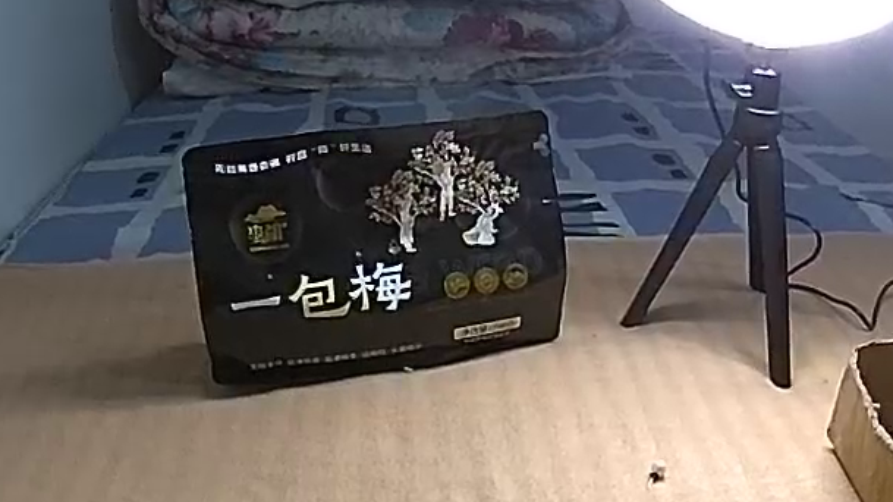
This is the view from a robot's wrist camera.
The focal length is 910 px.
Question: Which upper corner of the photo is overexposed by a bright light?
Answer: The upper right corner is washed out by a bright light.

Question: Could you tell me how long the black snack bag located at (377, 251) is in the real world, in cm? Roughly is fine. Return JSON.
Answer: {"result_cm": 24}

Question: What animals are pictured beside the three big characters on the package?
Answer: The artwork above the characters shows trees with figures, not animals.

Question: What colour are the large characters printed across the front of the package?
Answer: White

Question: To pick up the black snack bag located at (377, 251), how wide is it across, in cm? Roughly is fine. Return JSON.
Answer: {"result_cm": 15}

